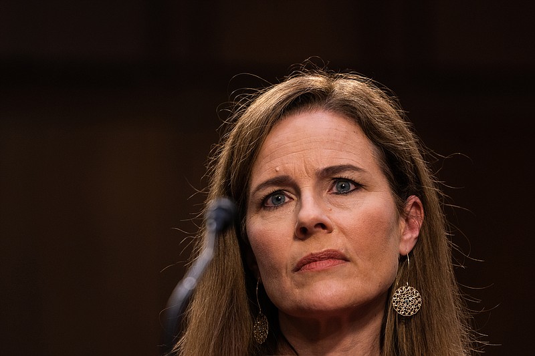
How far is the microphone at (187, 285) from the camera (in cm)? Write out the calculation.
Edges: (228, 198), (162, 355)
True size across the line of sight ~ 15.6 cm
Apparent size = sqrt((228 - 162)**2 + (355 - 198)**2) = 170 px
Focal length ~ 4060 px
Depth = focal length * true size / apparent size = 4060 * 15.6 / 170 = 372.6 cm
